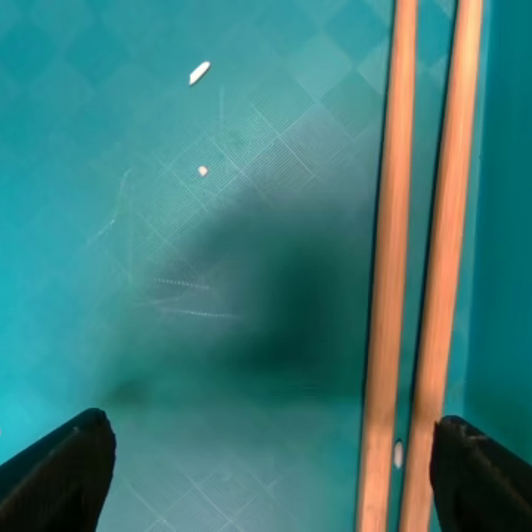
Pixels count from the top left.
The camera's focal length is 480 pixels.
Question: By how much, and which way, is the wooden stick at pixel x=466, y=58 off to the side of the gripper?
Answer: 4.6 cm right.

Question: In the left-right direction, how far is the teal tray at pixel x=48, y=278 from the fingers?
Answer: 5.6 cm left.

Question: Say whether I should move up or down, in my camera's view, to point at the wooden stick at pixel x=466, y=58.
Answer: Up.

Question: How much higher or lower than the tool line is the teal tray, as seen by the wrist camera?
Answer: 1.7 cm up.

Question: How far forward of the tool tip is the teal tray, along the tool axis?
Answer: 3.6 cm.

